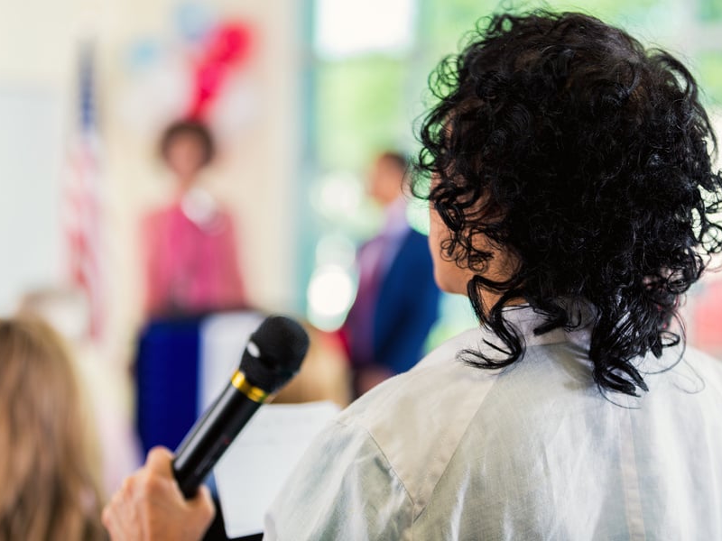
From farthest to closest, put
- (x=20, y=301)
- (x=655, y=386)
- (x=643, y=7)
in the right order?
1. (x=643, y=7)
2. (x=20, y=301)
3. (x=655, y=386)

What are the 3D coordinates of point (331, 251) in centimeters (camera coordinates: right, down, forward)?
(-18, -12, 495)

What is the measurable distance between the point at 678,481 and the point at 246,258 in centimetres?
415

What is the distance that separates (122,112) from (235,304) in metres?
1.37

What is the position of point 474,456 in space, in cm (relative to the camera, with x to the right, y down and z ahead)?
(10, 16, 70)

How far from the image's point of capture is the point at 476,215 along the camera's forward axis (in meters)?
0.77

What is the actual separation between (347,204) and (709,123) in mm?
4113

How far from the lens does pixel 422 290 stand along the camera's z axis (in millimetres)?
3200

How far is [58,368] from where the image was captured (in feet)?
5.36

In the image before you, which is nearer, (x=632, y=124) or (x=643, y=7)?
(x=632, y=124)

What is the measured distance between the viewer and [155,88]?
4800mm

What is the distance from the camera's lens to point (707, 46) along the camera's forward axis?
422cm

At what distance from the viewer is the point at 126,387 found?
187 inches

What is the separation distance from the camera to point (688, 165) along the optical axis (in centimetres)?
79

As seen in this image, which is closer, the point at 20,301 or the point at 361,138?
the point at 20,301

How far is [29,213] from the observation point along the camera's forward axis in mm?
4366

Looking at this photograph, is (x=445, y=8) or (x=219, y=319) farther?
(x=445, y=8)

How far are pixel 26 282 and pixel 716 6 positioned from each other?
12.9 feet

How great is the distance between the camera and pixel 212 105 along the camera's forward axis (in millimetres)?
4820

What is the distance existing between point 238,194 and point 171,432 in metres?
3.02

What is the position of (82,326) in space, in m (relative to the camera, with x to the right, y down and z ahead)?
(-1.15, 0.23, 3.35)

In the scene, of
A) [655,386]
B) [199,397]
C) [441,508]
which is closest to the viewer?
[441,508]

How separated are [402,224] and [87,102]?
7.52ft
